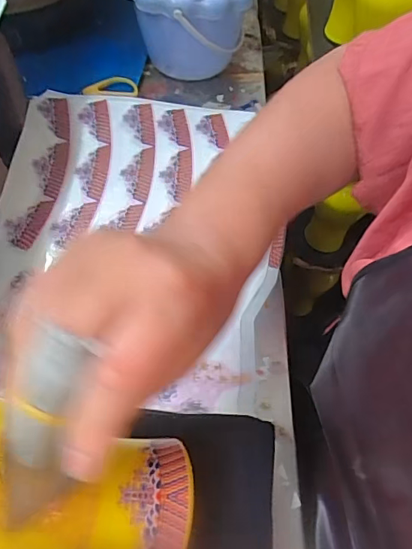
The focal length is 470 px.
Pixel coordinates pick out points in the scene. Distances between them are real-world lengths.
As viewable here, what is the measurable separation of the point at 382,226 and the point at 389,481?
0.161 m

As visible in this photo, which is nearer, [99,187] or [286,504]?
[286,504]

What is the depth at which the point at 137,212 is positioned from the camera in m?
0.471

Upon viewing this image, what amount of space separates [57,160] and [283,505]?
0.398 metres

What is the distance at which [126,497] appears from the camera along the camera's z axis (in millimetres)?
225

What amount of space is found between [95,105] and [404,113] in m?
0.372

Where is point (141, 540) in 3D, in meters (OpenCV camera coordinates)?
(-0.030, 0.126, 0.222)

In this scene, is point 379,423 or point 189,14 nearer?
point 379,423

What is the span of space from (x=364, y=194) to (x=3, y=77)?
1.122 feet

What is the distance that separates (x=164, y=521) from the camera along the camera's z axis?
0.227m

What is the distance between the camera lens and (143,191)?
483 mm

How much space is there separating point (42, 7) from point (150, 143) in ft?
0.707

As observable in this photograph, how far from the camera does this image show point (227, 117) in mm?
557

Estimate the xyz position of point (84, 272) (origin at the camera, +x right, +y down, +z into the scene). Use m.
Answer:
(-0.048, -0.001, 0.183)

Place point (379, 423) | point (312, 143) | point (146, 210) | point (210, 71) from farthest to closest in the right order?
point (210, 71) → point (146, 210) → point (312, 143) → point (379, 423)

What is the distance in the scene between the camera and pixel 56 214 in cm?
46.2

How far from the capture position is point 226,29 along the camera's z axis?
0.511m

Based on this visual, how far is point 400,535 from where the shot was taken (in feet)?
0.706

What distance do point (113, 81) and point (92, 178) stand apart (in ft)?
0.490

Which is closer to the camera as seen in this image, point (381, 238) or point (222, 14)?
point (381, 238)

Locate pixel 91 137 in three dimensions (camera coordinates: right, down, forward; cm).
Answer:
(-12.8, -15.4, 52.2)

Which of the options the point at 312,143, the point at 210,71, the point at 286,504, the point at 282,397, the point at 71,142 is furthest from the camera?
the point at 210,71

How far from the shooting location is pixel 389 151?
30.0 centimetres
